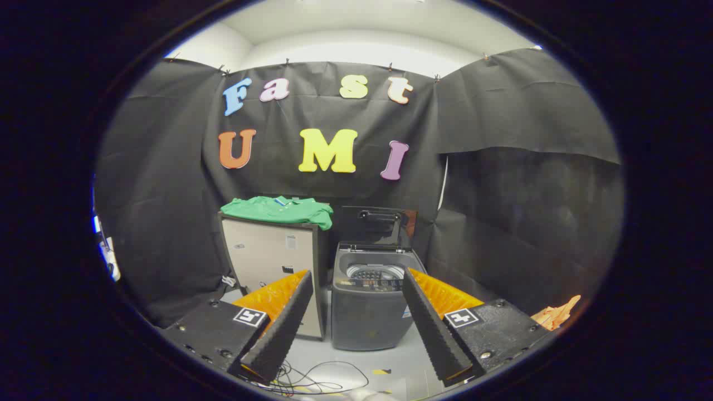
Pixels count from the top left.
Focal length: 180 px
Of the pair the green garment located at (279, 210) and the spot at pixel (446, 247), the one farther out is the spot at pixel (446, 247).
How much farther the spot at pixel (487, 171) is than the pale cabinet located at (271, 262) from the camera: 0.21 meters.
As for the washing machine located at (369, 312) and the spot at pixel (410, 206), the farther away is the spot at pixel (410, 206).
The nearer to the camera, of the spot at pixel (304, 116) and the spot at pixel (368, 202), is the spot at pixel (304, 116).
